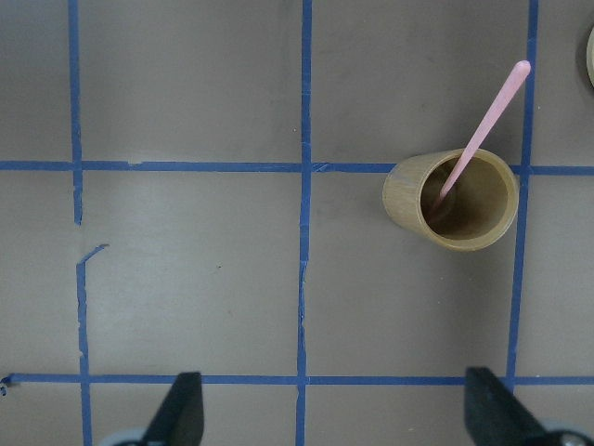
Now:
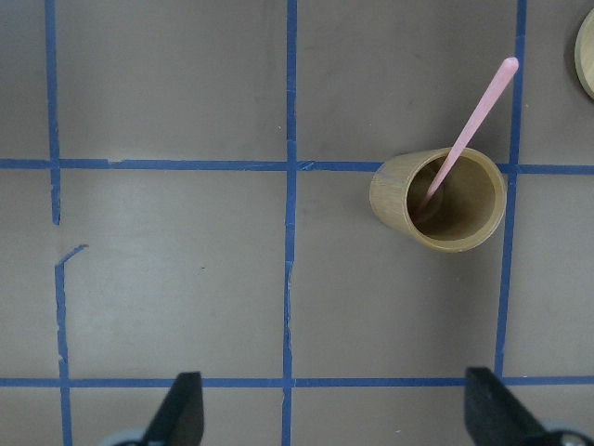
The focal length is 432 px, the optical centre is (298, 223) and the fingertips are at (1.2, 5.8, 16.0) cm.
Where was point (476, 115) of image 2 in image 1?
[489, 116]
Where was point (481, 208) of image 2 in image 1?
[493, 208]
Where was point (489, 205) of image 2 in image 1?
[501, 206]
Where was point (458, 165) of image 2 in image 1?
[471, 166]
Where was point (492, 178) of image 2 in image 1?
[504, 179]
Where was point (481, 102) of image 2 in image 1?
[493, 104]
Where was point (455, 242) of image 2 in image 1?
[468, 241]
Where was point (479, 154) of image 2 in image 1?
[492, 155]
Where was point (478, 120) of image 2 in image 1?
[491, 121]
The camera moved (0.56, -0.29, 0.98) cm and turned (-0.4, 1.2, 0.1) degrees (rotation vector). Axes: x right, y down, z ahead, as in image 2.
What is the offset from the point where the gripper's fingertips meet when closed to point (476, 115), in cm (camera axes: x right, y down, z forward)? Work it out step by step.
Same point in image 1: (489, 116)
Lens distortion: small
Corrected for the turn = (489, 116) rotated by (0.4, -1.2, -0.1) degrees = (478, 113)
Disparity in x = 478 - 476 = 2 px, too small to triangulate
Depth by eye ~ 28.4 cm
Right of the camera = (x - centre x) * depth / focal length = (476 - 298) * 28.4 / 432 = 11.7 cm
Down from the camera = (y - centre y) * depth / focal length = (115 - 223) * 28.4 / 432 = -7.1 cm
Offset = (right, down, depth) - fingertips = (11.7, -7.1, 28.4) - (1.2, 5.8, 16.0) = (10.5, -12.9, 12.4) cm
If I closed now, would that point be between the fingertips? no
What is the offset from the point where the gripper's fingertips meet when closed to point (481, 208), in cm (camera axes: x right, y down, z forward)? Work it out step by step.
Same point in image 1: (493, 208)
Lens distortion: small
Corrected for the turn = (493, 208) rotated by (0.4, -1.2, -0.1) degrees = (482, 205)
Disparity in y = 205 - 208 = -3 px, too small to triangulate
Depth by eye ~ 36.3 cm
Right of the camera = (x - centre x) * depth / focal length = (481 - 298) * 36.3 / 432 = 15.4 cm
Down from the camera = (y - centre y) * depth / focal length = (208 - 223) * 36.3 / 432 = -1.3 cm
Offset = (right, down, depth) - fingertips = (15.4, -1.3, 36.3) - (1.2, 5.8, 16.0) = (14.2, -7.1, 20.3) cm
If I closed now, would that point be between the fingertips? no
